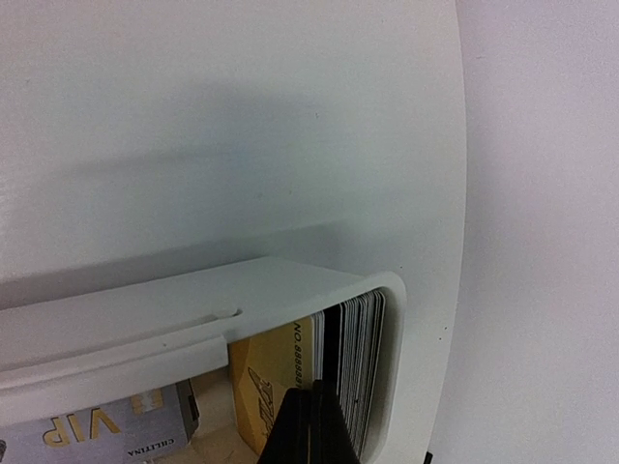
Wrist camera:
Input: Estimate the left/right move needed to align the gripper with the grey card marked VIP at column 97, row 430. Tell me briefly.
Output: I'd say 6.7 centimeters left.
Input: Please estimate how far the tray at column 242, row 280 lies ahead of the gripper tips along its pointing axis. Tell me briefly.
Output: 3.1 centimeters from the fingertips.
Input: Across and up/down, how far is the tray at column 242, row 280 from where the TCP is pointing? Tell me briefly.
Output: 1.9 centimeters left and 2.5 centimeters up in the tool frame.
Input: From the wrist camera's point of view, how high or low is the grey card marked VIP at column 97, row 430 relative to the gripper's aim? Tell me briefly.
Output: Just 0.7 centimeters down.
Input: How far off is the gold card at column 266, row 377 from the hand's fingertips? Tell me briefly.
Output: 1.8 centimeters in a straight line.
